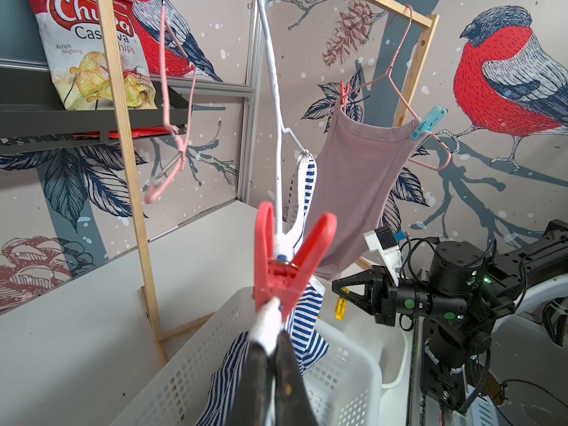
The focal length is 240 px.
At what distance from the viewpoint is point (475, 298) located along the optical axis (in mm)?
405

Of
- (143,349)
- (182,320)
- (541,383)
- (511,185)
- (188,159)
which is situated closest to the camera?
(143,349)

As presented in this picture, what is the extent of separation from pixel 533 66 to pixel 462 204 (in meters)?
0.321

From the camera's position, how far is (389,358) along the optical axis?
50.7cm

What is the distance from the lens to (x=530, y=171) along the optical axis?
24.93 inches

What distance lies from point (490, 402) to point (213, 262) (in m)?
0.643

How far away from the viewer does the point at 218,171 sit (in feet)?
3.125

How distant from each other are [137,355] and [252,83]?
2.761 ft

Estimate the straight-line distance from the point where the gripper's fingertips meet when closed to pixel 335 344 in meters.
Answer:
0.366

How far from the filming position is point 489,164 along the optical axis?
66.4cm

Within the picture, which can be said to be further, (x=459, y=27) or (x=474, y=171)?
(x=474, y=171)

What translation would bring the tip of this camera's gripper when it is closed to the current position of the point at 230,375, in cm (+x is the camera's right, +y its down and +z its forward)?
(-7.5, 18.4, 26.9)

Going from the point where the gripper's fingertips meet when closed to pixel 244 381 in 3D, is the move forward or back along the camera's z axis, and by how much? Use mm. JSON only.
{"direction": "back", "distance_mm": 25}

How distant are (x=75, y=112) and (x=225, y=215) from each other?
1.945 feet

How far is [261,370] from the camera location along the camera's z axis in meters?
0.074

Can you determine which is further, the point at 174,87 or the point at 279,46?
the point at 279,46

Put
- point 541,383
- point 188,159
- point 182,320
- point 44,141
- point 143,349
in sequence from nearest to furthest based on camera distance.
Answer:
point 44,141 < point 143,349 < point 182,320 < point 541,383 < point 188,159

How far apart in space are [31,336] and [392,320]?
0.643m

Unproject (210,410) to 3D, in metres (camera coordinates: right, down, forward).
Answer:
(-0.104, 0.257, 0.330)

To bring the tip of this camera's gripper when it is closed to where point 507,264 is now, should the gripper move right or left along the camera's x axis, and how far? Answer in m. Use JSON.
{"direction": "right", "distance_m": 0.357}

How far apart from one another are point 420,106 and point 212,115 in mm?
638

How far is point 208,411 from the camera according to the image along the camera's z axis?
33.0 centimetres

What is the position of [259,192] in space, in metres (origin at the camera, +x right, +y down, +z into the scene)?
(-0.114, -0.084, 1.048)

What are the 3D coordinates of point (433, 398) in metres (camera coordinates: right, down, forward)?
(0.272, 0.320, 0.473)

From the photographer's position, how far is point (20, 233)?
454 millimetres

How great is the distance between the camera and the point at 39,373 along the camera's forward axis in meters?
0.363

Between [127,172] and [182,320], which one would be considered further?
[182,320]
